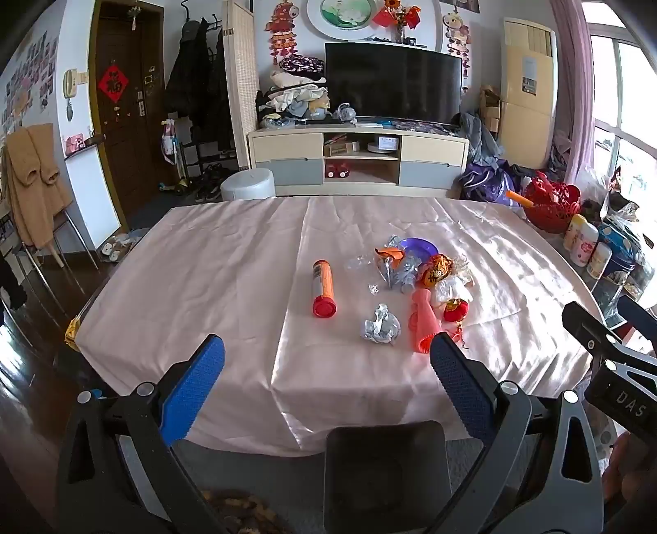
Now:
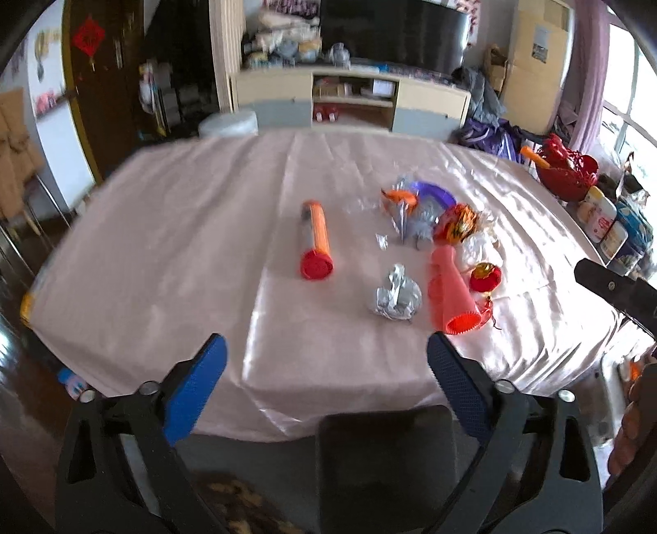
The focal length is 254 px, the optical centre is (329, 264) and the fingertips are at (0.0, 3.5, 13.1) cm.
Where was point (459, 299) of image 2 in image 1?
[428, 328]
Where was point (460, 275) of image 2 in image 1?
[432, 310]
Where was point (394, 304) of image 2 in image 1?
[379, 331]
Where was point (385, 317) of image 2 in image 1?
[372, 341]
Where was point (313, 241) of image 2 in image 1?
[321, 290]
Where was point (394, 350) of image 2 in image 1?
[378, 364]
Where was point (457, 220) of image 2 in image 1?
[433, 268]
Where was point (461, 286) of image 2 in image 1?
[432, 318]
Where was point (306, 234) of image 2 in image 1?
[316, 285]
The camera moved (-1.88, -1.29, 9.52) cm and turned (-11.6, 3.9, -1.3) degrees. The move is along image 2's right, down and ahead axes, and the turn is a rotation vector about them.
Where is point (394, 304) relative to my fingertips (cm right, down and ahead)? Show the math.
In image 1: (379, 331)
Lens distortion: small
With the camera's turn undone = (379, 331) rotated by (11.6, -3.9, 1.3) degrees = (359, 279)
Disparity in x = 359 - 394 = -35 px
Pixels from centre = 359 - 329 = 30 px
Depth = (focal length * move right - pixels from centre * move ahead) / disparity = (254 * (-1.88) - 30 * 9.52) / (-35) = (-477.52 - 285.6) / (-35) = -763.12 / (-35) = 21.8 cm
Right of the camera ≈ 5.8 cm
Down from the camera ≈ 3.6 cm
From the fingertips = (right, down, depth) - fingertips = (5.8, 3.6, 21.8) - (0.0, 3.5, 13.1) = (5.8, 0.1, 8.7) cm
Is that point where the fingertips would close? no
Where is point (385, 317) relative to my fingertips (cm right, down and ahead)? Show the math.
In image 1: (372, 341)
Lens distortion: small
With the camera's turn undone = (372, 341) rotated by (11.6, -3.9, 1.3) degrees = (352, 288)
Disparity in x = 352 - 385 = -33 px
Pixels from centre = 352 - 329 = 23 px
Depth = (focal length * move right - pixels from centre * move ahead) / disparity = (254 * (-1.88) - 23 * 9.52) / (-33) = (-477.52 - 218.96) / (-33) = -696.48 / (-33) = 21.1 cm
Right of the camera ≈ 4.8 cm
Down from the camera ≈ 4.6 cm
From the fingertips = (right, down, depth) - fingertips = (4.8, 4.6, 21.1) - (0.0, 3.5, 13.1) = (4.8, 1.1, 8.0) cm
Is that point where the fingertips would close? no
